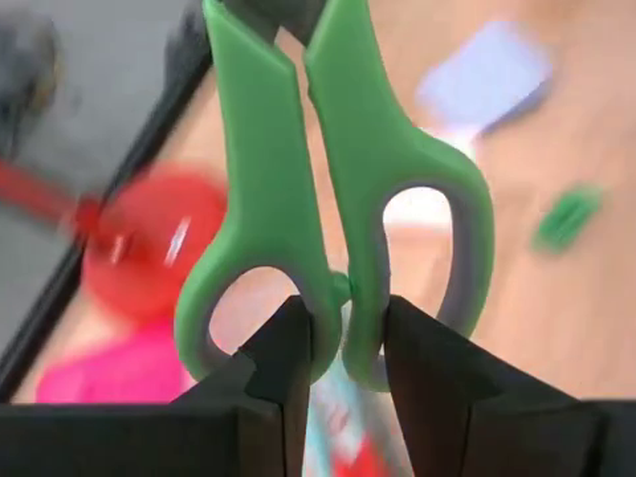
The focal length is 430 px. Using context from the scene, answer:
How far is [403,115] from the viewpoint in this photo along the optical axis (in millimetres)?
75

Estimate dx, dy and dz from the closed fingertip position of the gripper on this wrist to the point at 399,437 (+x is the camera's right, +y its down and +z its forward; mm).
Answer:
(41, 100, 147)

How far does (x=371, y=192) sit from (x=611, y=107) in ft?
1.054

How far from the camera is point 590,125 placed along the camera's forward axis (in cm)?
31.2

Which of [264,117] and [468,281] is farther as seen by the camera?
[468,281]

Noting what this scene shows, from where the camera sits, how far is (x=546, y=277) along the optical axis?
0.275 m

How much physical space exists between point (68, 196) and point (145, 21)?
233.2cm

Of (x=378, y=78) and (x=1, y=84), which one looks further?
(x=1, y=84)

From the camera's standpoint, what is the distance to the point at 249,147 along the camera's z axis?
72 mm

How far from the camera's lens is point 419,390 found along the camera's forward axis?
7.9 centimetres

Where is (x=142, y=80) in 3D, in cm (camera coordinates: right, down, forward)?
(-82.3, -74.1, 198.8)

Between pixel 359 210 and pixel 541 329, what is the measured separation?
23.0cm

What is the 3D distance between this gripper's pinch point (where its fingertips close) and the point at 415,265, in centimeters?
20.5

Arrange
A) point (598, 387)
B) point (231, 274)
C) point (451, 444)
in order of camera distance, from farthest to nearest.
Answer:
point (598, 387) → point (231, 274) → point (451, 444)

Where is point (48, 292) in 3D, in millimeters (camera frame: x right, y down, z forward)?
(-244, 49, 380)

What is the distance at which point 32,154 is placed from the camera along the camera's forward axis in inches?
80.37

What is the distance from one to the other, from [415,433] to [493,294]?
0.720 ft

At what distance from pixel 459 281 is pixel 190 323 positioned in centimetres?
6.2

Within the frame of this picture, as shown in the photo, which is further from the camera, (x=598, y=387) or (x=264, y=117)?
(x=598, y=387)

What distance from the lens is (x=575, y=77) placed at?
333 mm

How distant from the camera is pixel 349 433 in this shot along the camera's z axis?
26.4cm

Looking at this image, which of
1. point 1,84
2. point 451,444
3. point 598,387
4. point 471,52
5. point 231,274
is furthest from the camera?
point 1,84

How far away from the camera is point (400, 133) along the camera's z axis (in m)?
0.074

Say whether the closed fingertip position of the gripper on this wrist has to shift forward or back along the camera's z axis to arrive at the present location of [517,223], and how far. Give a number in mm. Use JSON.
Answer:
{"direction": "forward", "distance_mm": 187}

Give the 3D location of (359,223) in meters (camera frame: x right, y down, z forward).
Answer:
(0.008, -0.003, 0.082)

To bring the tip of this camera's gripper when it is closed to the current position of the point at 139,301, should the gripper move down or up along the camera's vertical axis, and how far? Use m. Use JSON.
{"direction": "down", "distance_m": 0.030}

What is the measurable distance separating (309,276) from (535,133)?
300mm
